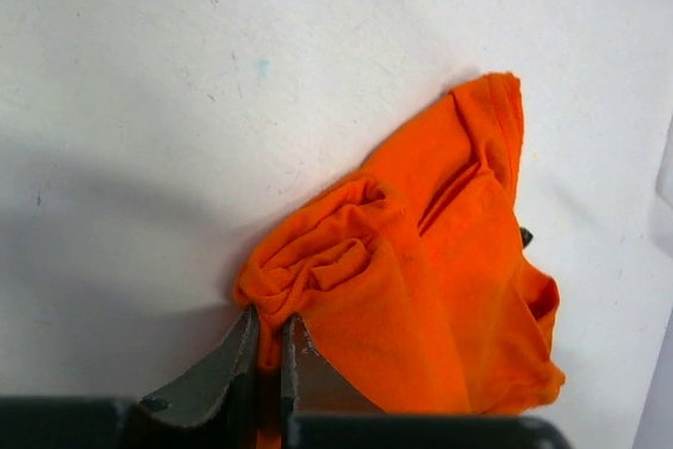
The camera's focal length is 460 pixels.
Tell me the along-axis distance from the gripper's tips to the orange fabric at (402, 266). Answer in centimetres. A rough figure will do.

4 centimetres

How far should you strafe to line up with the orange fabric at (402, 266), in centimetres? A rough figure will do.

5 centimetres to the right

